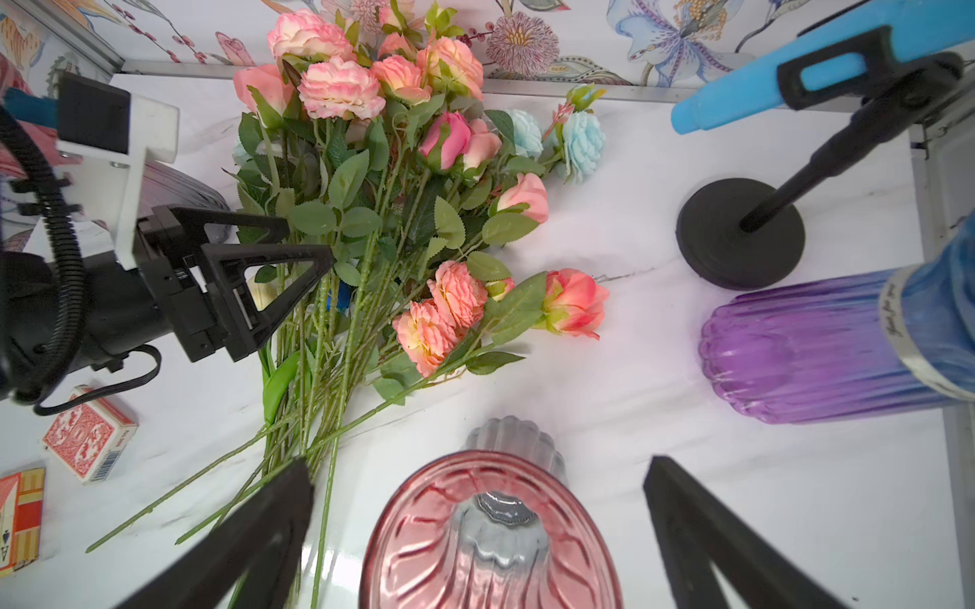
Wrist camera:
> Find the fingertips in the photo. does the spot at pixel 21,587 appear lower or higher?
lower
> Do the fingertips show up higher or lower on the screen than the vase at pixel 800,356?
lower
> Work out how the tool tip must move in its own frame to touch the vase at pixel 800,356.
right 21.8 centimeters, then down 5.1 centimeters, then forward 12.7 centimeters
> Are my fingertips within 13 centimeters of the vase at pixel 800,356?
no
